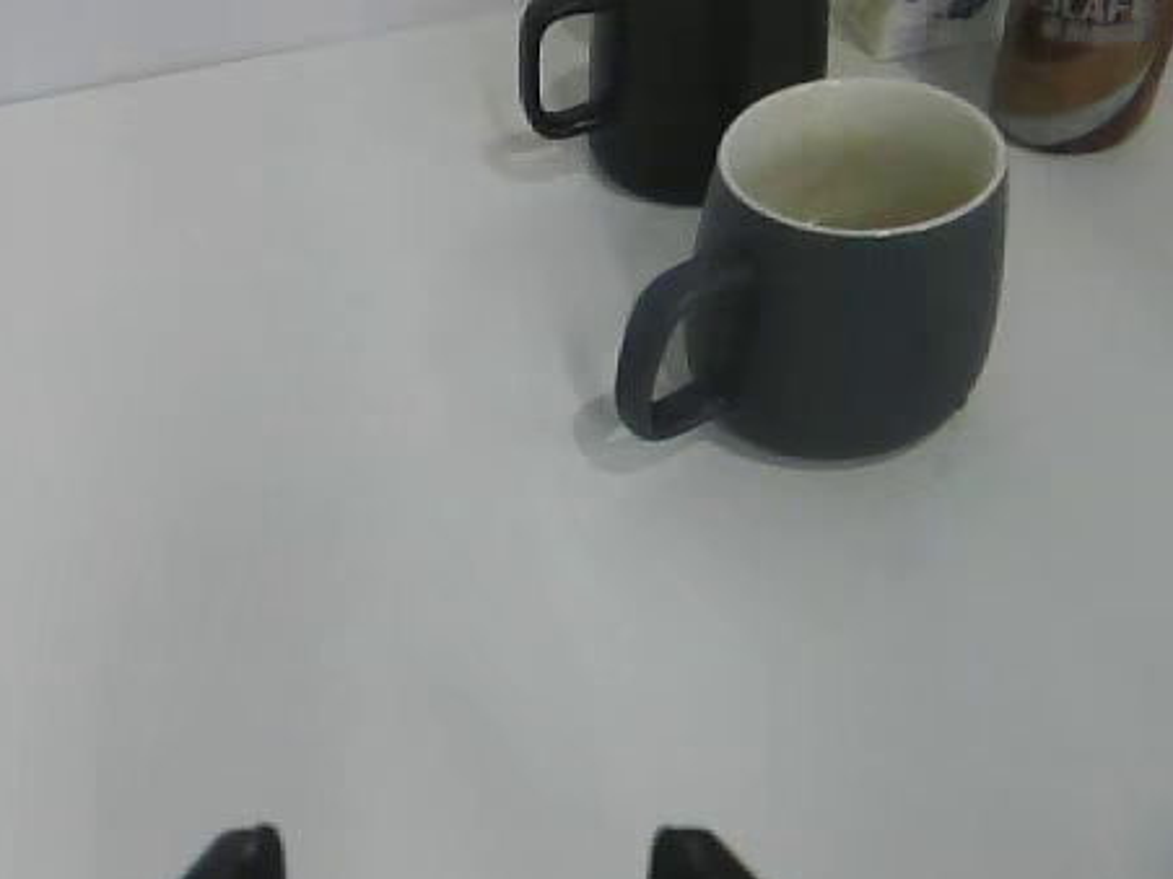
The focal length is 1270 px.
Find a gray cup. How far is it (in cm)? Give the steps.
Position in the image: (834, 299)
Edges: (795, 455), (837, 82)
Span in the image = √((837 − 795)² + (455 − 82)²) = 375 px
True span ≈ 10.9 cm
Distance = focal length × true span ÷ span in the image = 1270 × 10.9 ÷ 375 = 36.9 cm
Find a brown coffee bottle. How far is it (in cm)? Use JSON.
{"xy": [1083, 63], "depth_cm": 45.3}
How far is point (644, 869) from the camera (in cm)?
30.8
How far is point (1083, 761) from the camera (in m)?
0.313
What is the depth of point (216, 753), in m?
0.347
